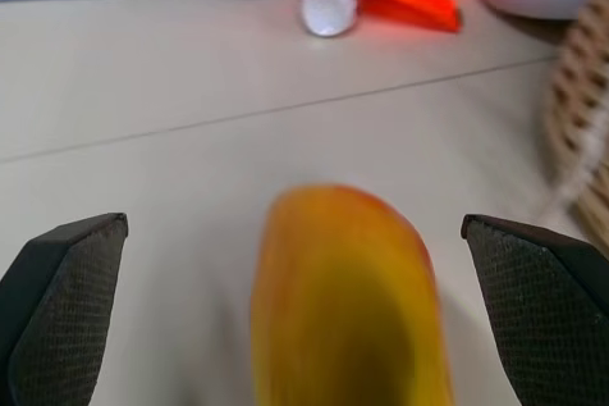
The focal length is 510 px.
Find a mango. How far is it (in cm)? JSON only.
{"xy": [351, 375], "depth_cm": 11.2}
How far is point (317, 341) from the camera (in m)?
0.119
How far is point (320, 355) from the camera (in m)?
0.117
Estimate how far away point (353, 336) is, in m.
0.116
